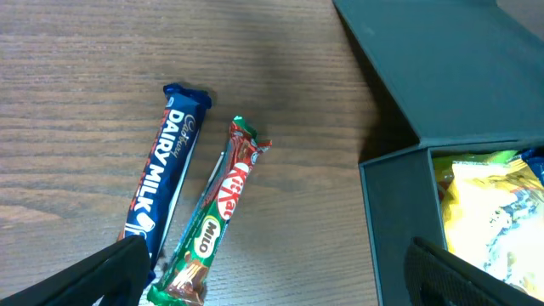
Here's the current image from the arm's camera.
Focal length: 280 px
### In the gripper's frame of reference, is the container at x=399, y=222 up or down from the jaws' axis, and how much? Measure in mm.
Down: 61 millimetres

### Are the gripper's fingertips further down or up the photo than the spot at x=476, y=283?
Up

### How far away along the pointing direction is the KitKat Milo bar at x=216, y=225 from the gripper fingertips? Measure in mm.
76 millimetres

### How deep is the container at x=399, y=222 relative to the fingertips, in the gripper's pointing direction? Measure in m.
0.087 metres

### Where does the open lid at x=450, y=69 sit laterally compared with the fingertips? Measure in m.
Right: 0.142 metres

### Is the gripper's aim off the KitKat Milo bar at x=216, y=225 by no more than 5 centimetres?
No

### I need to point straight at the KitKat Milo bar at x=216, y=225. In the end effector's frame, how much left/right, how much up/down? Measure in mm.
Left: 38 millimetres, then down: 55 millimetres

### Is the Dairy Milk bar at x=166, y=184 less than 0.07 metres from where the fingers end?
No

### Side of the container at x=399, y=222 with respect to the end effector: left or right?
Right

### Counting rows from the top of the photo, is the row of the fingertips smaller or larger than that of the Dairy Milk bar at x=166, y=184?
Larger

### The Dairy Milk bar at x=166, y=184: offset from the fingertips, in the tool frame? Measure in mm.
Left: 74 millimetres, then down: 31 millimetres, then forward: 91 millimetres

